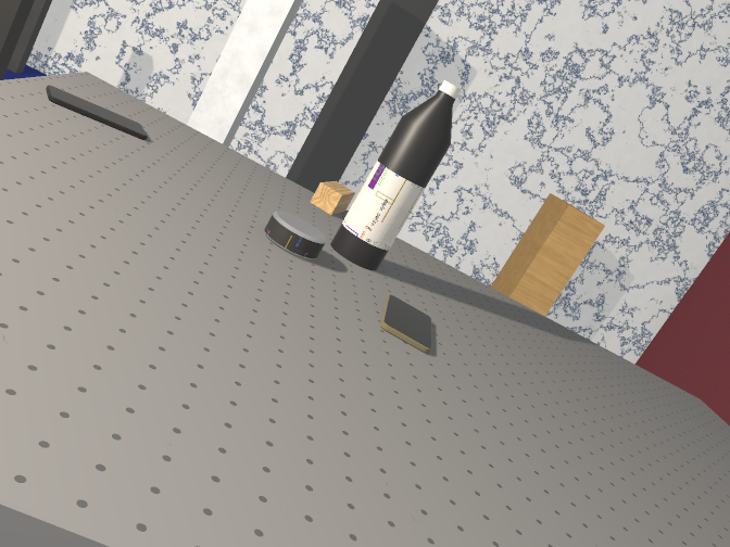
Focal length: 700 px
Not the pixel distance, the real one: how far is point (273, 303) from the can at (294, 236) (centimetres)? 21.1 centimeters
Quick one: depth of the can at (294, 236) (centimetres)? 95.7 centimeters
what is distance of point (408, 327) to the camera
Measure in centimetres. 92.0 centimeters
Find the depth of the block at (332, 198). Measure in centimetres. 134.2 centimeters
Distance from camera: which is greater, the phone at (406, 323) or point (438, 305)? point (438, 305)
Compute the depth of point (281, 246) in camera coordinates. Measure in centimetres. 96.2 centimeters
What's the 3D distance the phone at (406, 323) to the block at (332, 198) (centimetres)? 47.9 centimeters
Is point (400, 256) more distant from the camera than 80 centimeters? yes
